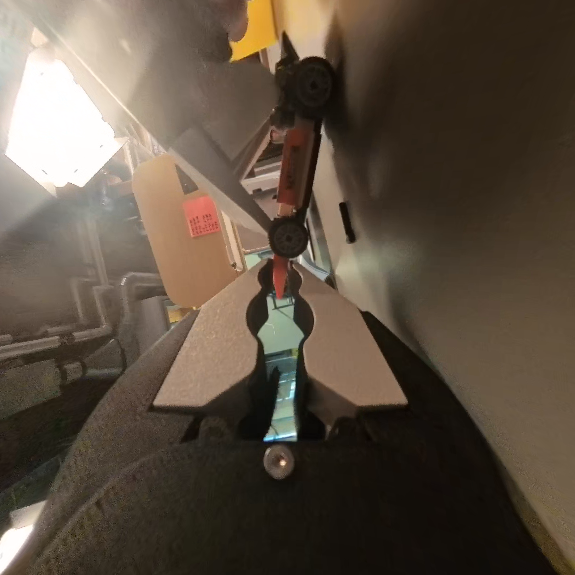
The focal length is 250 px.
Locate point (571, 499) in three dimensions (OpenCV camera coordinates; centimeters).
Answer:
(4.4, 3.3, 4.0)

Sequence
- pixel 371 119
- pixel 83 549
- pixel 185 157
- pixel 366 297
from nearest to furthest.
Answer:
pixel 83 549
pixel 371 119
pixel 185 157
pixel 366 297

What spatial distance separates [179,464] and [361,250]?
4.49 inches

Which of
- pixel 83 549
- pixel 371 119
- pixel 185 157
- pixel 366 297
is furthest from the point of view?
pixel 366 297

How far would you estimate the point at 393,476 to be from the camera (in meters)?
0.049

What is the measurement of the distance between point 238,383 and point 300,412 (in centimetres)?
3.3

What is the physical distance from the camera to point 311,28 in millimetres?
132

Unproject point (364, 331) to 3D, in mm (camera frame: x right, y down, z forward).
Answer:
(26, 15, 87)

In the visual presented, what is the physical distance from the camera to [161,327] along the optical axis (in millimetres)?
2975

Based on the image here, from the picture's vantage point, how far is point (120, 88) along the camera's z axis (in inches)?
3.65

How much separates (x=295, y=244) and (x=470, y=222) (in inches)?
3.34

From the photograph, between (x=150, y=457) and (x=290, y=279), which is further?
(x=290, y=279)

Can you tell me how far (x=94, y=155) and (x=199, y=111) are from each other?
3.133 feet

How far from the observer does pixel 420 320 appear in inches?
3.15

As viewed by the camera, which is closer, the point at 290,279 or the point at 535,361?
the point at 535,361

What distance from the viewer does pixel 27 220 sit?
230.2cm

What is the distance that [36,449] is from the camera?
6.080 feet

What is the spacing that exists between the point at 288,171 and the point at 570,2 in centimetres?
9.9

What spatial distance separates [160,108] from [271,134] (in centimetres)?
7.8

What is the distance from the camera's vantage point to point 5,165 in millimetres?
2118

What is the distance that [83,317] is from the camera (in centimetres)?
261.4

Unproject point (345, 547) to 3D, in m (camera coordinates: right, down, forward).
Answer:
(0.009, 0.041, 0.040)
